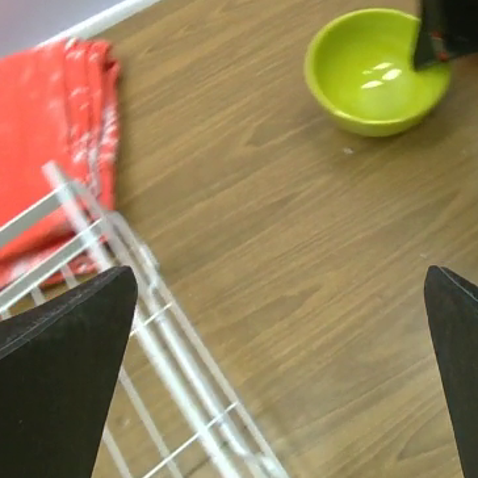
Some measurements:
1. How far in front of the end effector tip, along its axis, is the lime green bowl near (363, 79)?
295 millimetres
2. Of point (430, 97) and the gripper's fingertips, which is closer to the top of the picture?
Point (430, 97)
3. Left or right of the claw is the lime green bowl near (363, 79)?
Right
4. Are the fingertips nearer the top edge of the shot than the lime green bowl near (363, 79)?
No
